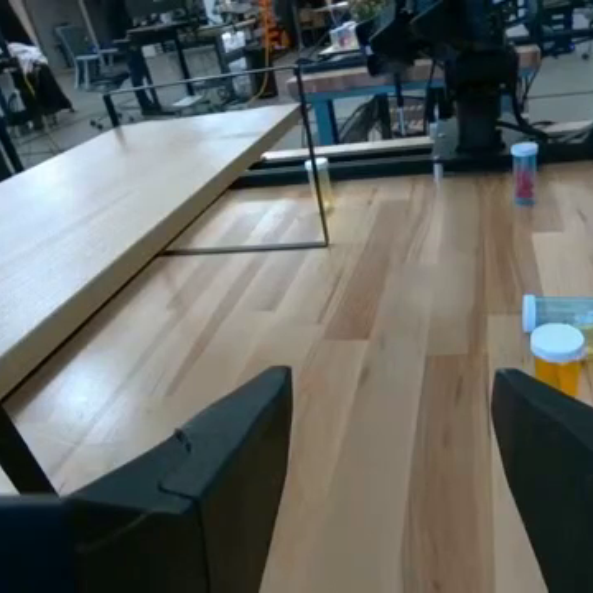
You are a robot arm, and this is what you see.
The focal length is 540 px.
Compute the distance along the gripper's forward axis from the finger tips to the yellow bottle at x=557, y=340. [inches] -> Around 6.0 in forward.
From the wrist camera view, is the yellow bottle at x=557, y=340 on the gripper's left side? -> nope
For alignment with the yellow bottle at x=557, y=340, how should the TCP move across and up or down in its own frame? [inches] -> It's 3.7 in right and 2.2 in down in the gripper's frame.
